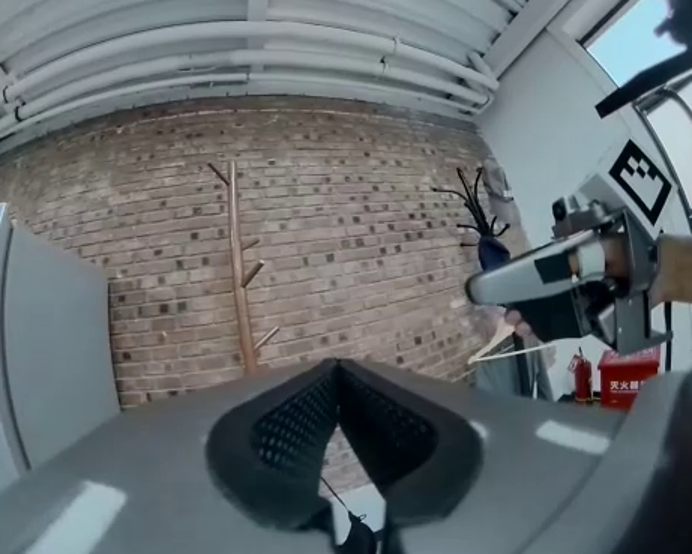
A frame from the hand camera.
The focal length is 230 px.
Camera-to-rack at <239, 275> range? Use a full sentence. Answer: The rack at <239, 275> has a depth from the camera of 568 mm.
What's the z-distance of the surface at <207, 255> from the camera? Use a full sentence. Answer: The camera sees the surface at <207, 255> at a depth of 851 mm.
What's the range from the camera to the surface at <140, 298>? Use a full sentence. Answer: The z-distance from the camera to the surface at <140, 298> is 734 mm.
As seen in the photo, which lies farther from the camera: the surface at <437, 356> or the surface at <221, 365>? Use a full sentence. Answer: Seen from the camera, of the surface at <437, 356> and the surface at <221, 365> the further one is the surface at <437, 356>.
